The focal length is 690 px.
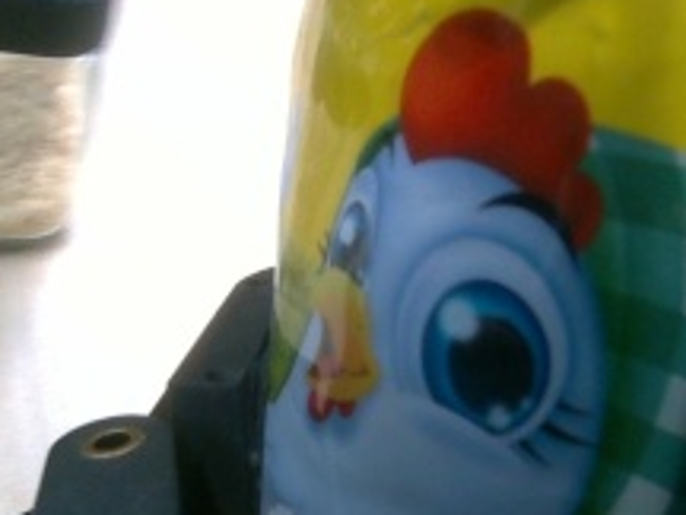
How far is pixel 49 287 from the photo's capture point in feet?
0.66

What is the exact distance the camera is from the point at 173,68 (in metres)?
0.30

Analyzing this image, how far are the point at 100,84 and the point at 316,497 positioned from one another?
0.792 ft

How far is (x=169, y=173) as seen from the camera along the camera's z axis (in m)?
0.25

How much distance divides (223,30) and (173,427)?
0.29 m

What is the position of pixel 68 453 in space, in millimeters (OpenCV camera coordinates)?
(-27, 20, 72)

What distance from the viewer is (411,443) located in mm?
62

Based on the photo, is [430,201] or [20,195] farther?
[20,195]

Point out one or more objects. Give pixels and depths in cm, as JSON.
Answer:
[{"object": "cartoon chicken", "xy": [506, 363], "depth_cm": 5.7}]

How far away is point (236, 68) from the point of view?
31.9 centimetres

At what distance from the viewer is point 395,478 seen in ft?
0.21

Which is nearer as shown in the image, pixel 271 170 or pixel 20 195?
pixel 20 195

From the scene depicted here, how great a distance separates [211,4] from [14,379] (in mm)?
229

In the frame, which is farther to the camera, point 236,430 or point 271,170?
point 271,170

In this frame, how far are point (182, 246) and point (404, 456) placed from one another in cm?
18.0

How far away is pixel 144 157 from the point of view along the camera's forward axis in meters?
0.26

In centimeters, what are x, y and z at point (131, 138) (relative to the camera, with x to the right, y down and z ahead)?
(-7.6, -4.3, 26.0)

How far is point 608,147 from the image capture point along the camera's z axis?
0.05 m
